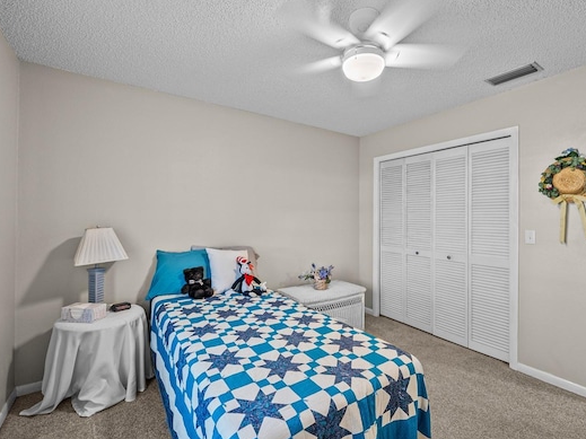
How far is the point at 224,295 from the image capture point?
265cm

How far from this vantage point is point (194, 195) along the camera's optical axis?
3.06 m

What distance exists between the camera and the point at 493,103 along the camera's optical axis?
111 inches

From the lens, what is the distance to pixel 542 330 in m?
2.45

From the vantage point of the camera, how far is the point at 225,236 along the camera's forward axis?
3.23 m

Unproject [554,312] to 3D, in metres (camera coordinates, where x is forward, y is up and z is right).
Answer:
(2.39, -0.75, 2.12)

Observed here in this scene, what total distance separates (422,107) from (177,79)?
2348 millimetres

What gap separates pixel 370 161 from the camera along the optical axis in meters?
4.15

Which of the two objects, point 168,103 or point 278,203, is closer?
point 168,103

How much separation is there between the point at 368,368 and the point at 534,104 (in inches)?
103

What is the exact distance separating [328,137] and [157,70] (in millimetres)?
2172

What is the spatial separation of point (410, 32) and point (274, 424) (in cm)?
219

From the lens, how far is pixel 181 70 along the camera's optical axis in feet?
8.10

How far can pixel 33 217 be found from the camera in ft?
7.84

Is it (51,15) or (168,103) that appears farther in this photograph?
(168,103)

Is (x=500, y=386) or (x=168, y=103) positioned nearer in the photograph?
(x=500, y=386)

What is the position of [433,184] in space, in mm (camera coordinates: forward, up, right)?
(3394, 388, 1570)

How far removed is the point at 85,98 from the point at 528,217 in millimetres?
3818

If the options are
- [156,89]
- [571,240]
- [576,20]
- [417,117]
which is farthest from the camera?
[417,117]

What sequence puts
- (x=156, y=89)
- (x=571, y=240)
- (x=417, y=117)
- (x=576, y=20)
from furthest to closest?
1. (x=417, y=117)
2. (x=156, y=89)
3. (x=571, y=240)
4. (x=576, y=20)

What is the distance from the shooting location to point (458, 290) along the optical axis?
3.15 meters

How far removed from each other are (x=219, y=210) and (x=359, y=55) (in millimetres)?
1955

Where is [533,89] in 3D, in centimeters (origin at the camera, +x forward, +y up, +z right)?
(254, 109, 202)
